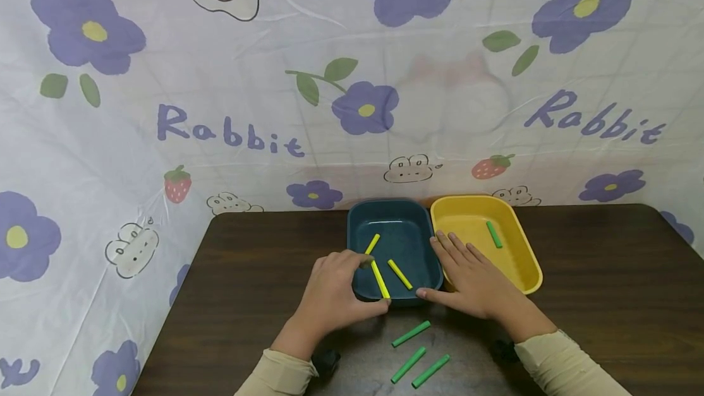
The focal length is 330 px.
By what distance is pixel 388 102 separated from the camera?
1.658 ft

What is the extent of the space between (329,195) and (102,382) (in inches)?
18.96

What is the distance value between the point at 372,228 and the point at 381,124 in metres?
0.27

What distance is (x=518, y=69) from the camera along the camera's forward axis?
455 millimetres

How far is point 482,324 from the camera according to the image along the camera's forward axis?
551 mm

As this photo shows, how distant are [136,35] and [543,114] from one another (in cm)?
61.6

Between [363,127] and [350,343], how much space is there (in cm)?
39.6

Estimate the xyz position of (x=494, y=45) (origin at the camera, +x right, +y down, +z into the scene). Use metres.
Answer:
(0.191, -0.226, 0.431)

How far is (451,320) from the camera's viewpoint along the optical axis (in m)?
0.56

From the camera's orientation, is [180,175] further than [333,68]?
Yes

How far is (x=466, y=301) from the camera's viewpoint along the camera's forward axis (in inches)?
19.44

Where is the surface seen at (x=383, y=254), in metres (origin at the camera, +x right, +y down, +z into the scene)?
(0.064, 0.125, 0.660)

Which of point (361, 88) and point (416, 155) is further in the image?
point (416, 155)

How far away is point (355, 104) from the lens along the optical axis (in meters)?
0.51

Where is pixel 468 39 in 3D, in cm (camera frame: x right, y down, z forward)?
(15.3, -23.2, 42.5)

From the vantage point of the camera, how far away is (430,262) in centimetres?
63.9

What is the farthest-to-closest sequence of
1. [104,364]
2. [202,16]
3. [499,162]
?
1. [499,162]
2. [104,364]
3. [202,16]

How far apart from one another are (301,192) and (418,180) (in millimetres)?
250

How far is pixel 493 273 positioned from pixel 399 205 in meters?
0.28

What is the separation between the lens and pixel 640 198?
0.70 metres

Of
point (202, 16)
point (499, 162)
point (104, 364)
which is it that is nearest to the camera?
point (202, 16)

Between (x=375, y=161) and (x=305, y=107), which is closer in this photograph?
(x=305, y=107)

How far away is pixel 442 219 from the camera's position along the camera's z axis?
0.74 m
